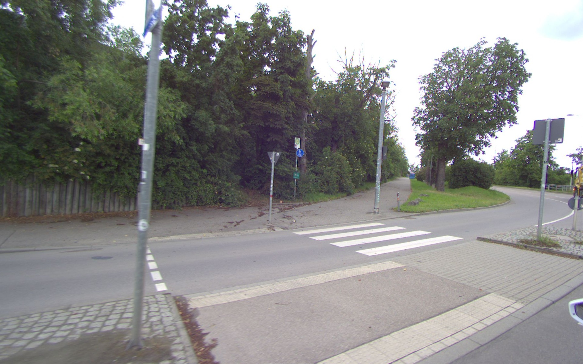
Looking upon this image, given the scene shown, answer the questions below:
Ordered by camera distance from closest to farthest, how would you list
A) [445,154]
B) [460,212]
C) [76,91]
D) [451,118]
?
[76,91]
[460,212]
[451,118]
[445,154]

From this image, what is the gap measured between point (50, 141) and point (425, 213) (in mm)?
14310

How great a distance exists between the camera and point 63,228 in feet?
25.6

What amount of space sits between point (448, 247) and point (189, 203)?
996 centimetres

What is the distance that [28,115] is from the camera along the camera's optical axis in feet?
32.0

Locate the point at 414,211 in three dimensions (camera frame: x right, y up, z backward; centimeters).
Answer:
(570, -124, -1405)

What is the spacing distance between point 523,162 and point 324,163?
60.1 meters

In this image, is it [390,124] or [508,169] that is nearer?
[390,124]

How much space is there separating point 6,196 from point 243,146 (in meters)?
12.0

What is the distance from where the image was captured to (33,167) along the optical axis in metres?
8.65

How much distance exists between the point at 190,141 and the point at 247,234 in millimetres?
5344

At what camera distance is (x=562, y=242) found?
7.18m

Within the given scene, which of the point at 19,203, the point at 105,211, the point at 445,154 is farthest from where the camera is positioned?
the point at 445,154

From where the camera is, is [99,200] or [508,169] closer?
[99,200]

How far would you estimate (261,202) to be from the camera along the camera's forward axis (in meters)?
14.7

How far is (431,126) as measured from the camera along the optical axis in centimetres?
2946

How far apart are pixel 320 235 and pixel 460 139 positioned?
2501 cm

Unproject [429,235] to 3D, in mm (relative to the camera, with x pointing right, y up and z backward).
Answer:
(3852, -1392, -8458)

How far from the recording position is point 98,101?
983 centimetres

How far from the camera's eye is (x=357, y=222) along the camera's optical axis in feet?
35.4

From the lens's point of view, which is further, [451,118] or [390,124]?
[390,124]

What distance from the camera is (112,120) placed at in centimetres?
945

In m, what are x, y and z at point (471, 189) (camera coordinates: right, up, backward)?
(16.65, -0.48, -28.04)
